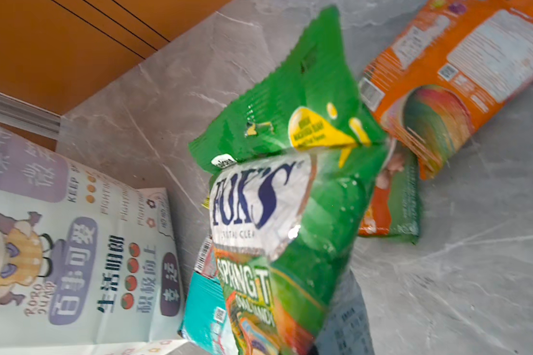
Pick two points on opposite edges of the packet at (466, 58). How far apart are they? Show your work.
Actual span ~ 11.2 cm
Opposite edges: (422, 9), (506, 102)
Span in the image = sqrt((506 - 422)**2 + (102 - 9)**2) = 125 px
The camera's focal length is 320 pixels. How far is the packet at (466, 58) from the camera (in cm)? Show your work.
Depth = focal length * actual span / span in the image = 320 * 11.2 / 125 = 28.7 cm
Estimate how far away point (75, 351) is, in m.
0.297
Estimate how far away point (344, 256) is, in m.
0.073
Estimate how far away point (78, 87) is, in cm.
69.1
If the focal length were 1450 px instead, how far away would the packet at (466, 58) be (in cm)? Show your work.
Depth = focal length * actual span / span in the image = 1450 * 11.2 / 125 = 129.9 cm
